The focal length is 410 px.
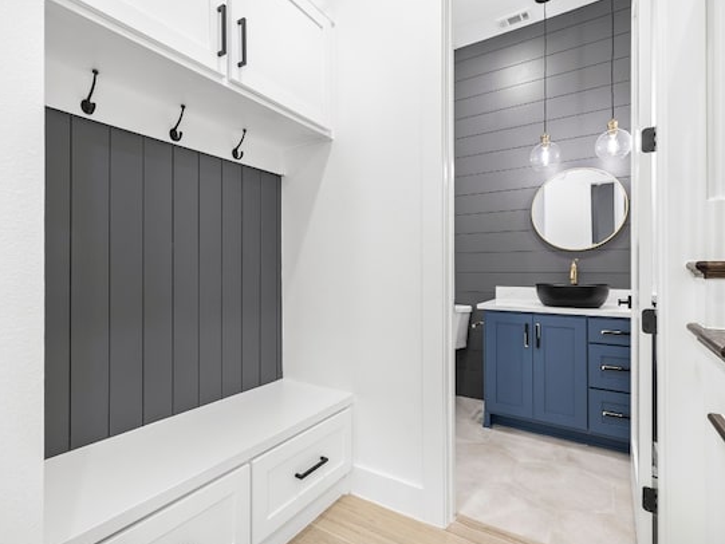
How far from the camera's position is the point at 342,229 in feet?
6.41

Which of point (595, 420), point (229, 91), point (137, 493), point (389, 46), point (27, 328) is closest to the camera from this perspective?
point (27, 328)

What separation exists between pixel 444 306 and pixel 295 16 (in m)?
1.37

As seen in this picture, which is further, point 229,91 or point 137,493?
point 229,91

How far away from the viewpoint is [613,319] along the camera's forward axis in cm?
237

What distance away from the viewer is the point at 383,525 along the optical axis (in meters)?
1.68

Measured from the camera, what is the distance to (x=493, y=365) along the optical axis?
279 cm

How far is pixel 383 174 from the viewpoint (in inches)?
72.0

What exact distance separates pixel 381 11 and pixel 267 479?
1985mm

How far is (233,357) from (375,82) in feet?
4.67

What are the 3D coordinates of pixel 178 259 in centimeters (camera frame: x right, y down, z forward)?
(-77, -5, 171)

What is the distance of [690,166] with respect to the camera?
1181 mm

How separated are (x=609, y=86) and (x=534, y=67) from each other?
554mm

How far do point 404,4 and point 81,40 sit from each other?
125cm

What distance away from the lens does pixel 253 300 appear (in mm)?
2029

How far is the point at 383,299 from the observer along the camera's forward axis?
6.02 feet

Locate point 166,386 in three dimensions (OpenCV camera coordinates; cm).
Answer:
(-80, 47, 167)

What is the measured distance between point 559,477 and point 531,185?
198cm

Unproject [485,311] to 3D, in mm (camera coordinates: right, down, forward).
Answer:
(841, 270, 2814)

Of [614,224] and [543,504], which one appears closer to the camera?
[543,504]

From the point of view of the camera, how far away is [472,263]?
3.36 m

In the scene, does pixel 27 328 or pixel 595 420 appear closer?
pixel 27 328

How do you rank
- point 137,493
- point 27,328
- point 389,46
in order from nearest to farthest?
point 27,328 → point 137,493 → point 389,46
